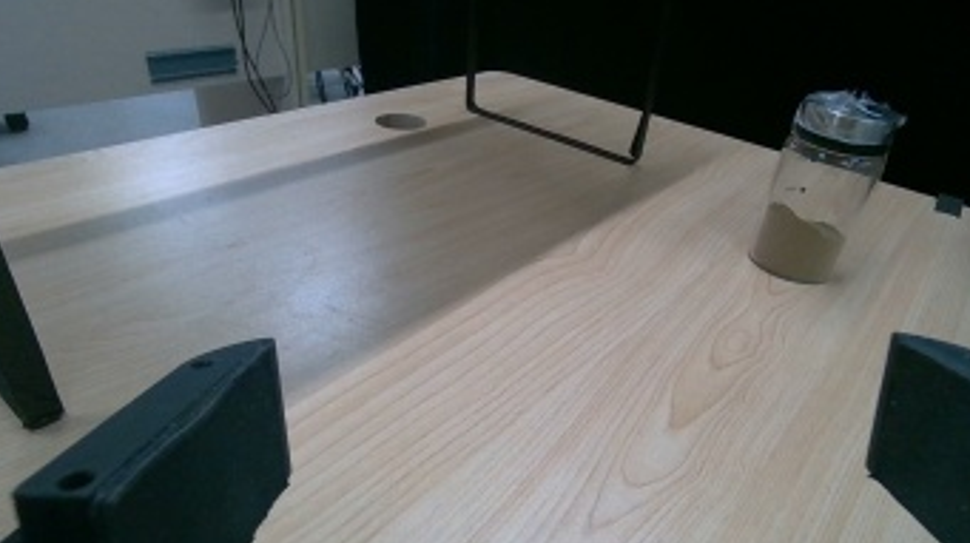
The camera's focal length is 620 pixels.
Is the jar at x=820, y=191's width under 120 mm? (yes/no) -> Yes
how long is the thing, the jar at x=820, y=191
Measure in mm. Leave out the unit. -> 124
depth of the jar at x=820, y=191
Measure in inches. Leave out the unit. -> 15.9
